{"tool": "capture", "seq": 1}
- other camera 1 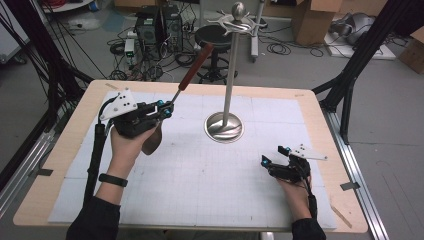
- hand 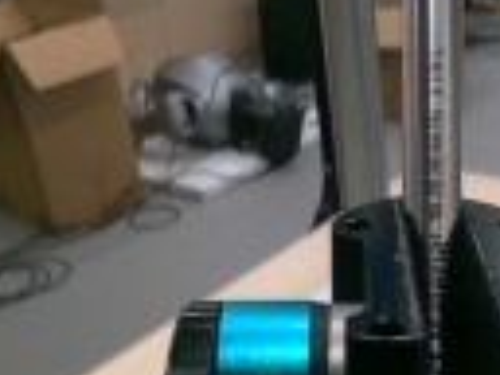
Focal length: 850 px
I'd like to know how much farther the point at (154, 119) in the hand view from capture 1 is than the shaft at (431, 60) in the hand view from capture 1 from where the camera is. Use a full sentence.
Seen from the camera, the point at (154, 119) in the hand view from capture 1 lies further off than the shaft at (431, 60) in the hand view from capture 1 by about 8.4 ft.

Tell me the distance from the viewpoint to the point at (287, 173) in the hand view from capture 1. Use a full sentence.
The point at (287, 173) in the hand view from capture 1 lies at roughly 8.2 ft from the camera.

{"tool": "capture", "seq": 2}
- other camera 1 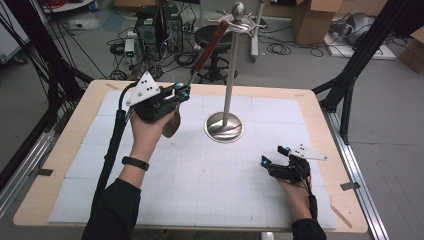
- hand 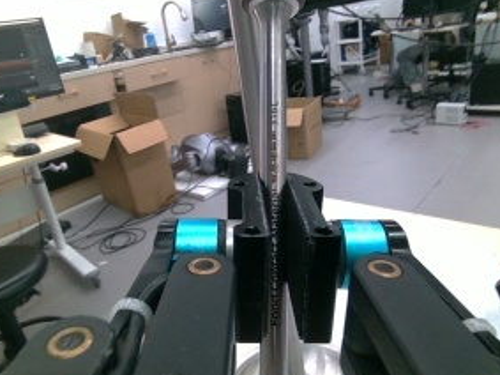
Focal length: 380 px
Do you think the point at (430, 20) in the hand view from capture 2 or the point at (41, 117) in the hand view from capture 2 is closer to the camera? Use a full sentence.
Of the point at (430, 20) in the hand view from capture 2 and the point at (41, 117) in the hand view from capture 2, the lower depth value goes to the point at (41, 117) in the hand view from capture 2.

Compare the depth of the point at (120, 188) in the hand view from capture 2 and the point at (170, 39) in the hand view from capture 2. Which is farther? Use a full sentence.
Ranking the point at (120, 188) in the hand view from capture 2 and the point at (170, 39) in the hand view from capture 2 by depth, the farther comes out as the point at (170, 39) in the hand view from capture 2.

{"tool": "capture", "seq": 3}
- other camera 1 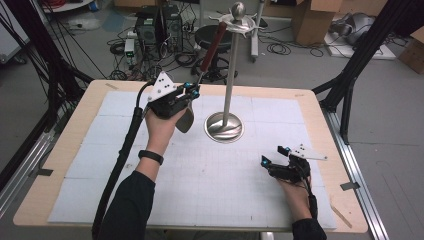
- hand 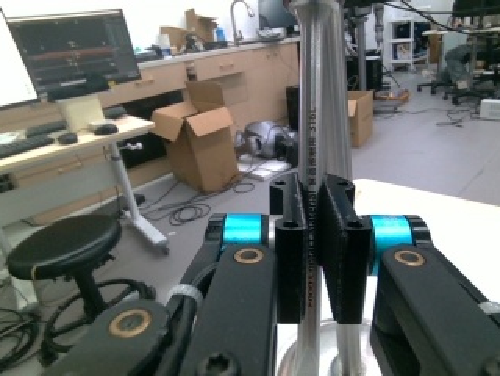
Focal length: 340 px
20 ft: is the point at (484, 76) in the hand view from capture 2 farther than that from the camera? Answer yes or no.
No

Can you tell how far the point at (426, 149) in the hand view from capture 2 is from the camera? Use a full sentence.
The depth of the point at (426, 149) in the hand view from capture 2 is 8.8 ft.

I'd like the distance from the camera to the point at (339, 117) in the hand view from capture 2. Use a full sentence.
The range from the camera to the point at (339, 117) in the hand view from capture 2 is 12.2 ft.

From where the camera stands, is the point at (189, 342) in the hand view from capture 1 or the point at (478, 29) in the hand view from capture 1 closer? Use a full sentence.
Between the point at (189, 342) in the hand view from capture 1 and the point at (478, 29) in the hand view from capture 1, the lens is nearest to the point at (189, 342) in the hand view from capture 1.

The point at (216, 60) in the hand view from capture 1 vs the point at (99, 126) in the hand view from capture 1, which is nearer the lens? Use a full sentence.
Of the point at (99, 126) in the hand view from capture 1 and the point at (216, 60) in the hand view from capture 1, the one nearer the lens is the point at (99, 126) in the hand view from capture 1.

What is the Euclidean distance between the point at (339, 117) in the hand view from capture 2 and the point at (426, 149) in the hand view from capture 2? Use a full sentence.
A string stretched from the point at (339, 117) in the hand view from capture 2 to the point at (426, 149) in the hand view from capture 2 would measure 3.8 ft.

